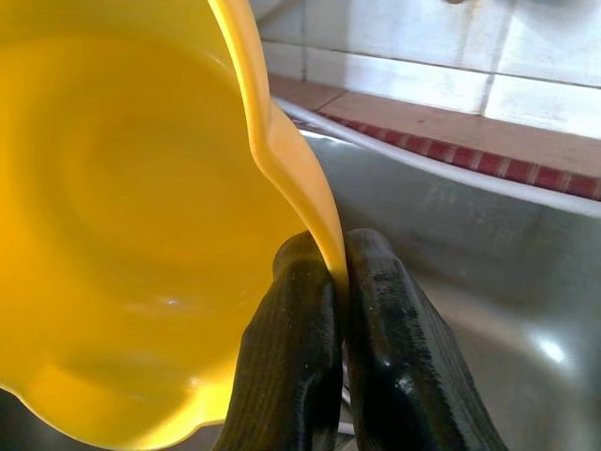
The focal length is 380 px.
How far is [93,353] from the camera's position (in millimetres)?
135

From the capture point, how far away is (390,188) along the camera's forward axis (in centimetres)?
31.6

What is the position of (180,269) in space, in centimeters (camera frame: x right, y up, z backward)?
(-4.5, -1.8, -14.0)

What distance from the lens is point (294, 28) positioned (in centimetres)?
39.1

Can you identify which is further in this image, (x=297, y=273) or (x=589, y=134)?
(x=589, y=134)

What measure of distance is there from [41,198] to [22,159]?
1.5 centimetres

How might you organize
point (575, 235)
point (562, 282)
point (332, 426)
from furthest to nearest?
point (562, 282) → point (575, 235) → point (332, 426)

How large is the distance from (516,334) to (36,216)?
340mm

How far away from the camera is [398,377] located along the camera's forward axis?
0.181 feet

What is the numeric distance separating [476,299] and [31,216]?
32.6 cm

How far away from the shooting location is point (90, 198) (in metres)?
0.133

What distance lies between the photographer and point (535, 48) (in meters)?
0.284

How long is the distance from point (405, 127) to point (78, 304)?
0.276 m

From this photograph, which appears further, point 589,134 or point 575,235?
point 589,134

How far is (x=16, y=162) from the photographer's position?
0.394ft

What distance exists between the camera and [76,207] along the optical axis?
133 millimetres

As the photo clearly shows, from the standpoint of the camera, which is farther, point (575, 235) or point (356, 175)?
point (356, 175)

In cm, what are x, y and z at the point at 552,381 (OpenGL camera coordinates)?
(19.1, -12.3, -28.4)

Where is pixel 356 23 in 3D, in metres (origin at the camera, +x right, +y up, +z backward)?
(0.052, 0.184, -0.351)

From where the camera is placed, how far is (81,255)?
0.138 m

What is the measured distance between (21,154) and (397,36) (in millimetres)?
315

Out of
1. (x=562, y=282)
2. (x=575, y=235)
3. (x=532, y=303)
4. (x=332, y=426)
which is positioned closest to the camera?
(x=332, y=426)

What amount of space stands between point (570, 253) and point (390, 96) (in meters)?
0.209
